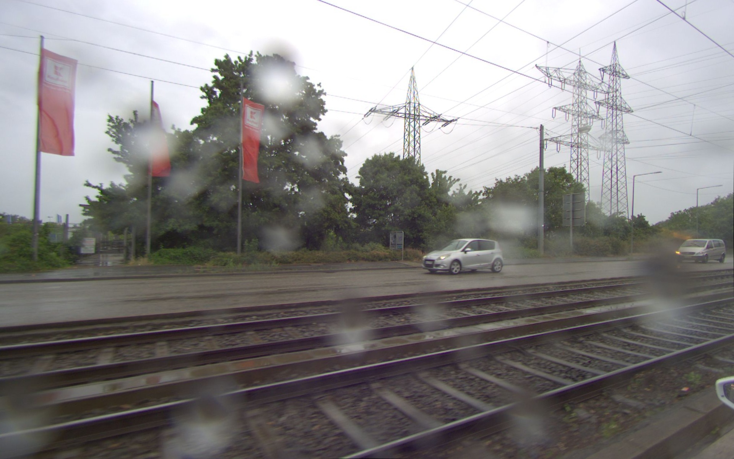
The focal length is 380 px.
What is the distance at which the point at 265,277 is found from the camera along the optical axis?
48.2 ft

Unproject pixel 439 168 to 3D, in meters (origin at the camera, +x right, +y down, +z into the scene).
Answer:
(6.90, -6.07, 37.13)

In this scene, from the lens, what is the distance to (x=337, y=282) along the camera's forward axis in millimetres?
12703

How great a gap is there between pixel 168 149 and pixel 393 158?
17.5m

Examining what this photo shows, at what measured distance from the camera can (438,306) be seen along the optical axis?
28.1 ft

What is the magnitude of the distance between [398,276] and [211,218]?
48.2ft

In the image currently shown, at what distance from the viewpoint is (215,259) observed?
64.2 feet

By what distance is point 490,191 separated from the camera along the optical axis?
45.4m

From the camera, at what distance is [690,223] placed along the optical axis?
5091 centimetres

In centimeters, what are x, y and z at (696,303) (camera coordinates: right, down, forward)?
(784, 165, 904)

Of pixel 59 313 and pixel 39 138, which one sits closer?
pixel 39 138

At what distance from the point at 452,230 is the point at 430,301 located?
1966cm

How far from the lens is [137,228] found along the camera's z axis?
79.3 ft

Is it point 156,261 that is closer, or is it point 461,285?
point 461,285

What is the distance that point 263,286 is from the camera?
38.6ft

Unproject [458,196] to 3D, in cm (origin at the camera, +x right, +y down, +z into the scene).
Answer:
(832, -318, 3511)

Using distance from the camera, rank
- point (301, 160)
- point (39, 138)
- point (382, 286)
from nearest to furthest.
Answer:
point (382, 286)
point (39, 138)
point (301, 160)

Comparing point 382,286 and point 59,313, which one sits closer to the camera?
point 382,286

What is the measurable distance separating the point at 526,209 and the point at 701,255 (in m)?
16.2

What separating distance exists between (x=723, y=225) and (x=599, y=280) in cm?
6061

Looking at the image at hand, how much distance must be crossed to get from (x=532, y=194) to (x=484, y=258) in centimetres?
2798

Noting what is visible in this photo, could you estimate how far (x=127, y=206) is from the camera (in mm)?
22228

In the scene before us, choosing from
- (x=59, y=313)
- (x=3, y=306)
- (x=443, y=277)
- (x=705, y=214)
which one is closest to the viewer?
(x=3, y=306)
